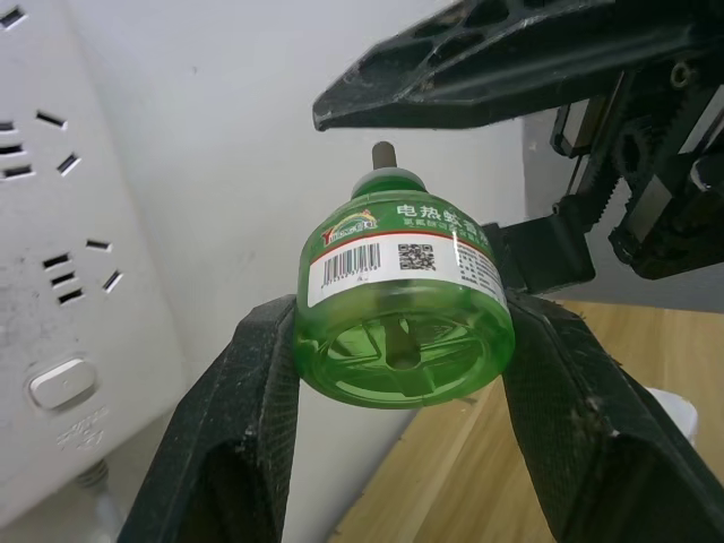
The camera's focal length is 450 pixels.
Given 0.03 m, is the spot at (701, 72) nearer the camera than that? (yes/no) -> no
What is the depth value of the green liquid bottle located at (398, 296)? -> Approximately 0.072 m.
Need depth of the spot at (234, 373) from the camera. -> It's about 0.067 m away.
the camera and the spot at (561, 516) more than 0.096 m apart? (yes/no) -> no
